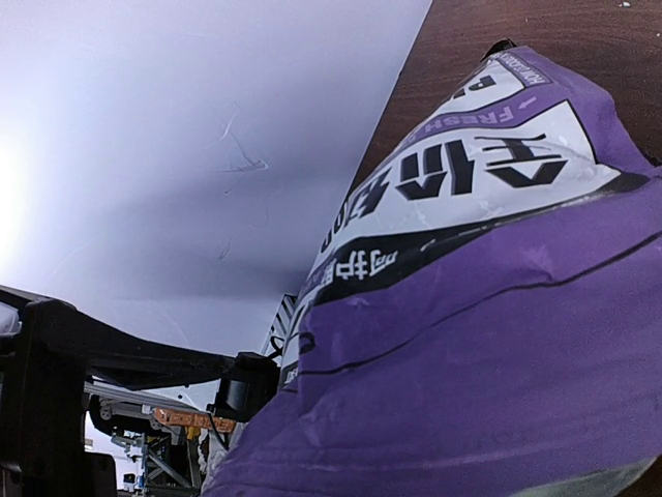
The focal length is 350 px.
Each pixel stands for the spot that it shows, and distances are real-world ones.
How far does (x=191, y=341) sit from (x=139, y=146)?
377mm

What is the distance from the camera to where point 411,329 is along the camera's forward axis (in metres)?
0.07

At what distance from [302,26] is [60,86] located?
0.40 meters

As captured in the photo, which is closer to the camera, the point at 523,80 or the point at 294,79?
the point at 523,80

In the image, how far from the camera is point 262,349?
0.69 meters

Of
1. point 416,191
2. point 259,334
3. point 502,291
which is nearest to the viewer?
point 502,291

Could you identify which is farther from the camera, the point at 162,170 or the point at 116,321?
the point at 116,321

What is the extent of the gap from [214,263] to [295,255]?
148 millimetres

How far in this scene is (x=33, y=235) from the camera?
1.433 ft

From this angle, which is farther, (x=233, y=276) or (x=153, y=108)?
(x=233, y=276)

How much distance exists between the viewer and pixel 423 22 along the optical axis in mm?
497

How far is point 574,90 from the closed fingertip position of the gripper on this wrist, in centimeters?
13.4

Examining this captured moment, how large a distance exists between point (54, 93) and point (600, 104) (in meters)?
0.62

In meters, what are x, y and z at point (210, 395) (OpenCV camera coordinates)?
(-0.151, 0.178, 0.377)

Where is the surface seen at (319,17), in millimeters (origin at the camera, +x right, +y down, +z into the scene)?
(-29, -378, 496)

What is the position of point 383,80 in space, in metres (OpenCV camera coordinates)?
(0.084, -0.296, 0.578)

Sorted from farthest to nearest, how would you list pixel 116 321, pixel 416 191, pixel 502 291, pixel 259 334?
pixel 259 334 > pixel 116 321 > pixel 416 191 > pixel 502 291

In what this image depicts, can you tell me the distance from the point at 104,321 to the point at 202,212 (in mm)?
285

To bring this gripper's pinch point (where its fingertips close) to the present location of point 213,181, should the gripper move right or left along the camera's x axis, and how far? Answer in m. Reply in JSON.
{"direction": "left", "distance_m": 0.200}

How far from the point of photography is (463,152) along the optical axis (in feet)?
0.33

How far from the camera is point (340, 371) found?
2.95 inches

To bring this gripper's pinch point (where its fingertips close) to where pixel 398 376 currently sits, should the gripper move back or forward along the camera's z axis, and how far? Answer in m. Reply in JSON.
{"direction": "back", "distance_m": 0.028}

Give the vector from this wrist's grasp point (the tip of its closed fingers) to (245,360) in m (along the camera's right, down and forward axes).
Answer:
(-0.113, 0.086, 0.314)

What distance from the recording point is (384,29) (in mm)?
541

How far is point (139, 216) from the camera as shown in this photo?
508 millimetres

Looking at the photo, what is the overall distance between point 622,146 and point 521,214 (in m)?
0.05

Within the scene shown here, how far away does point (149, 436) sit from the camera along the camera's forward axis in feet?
9.14
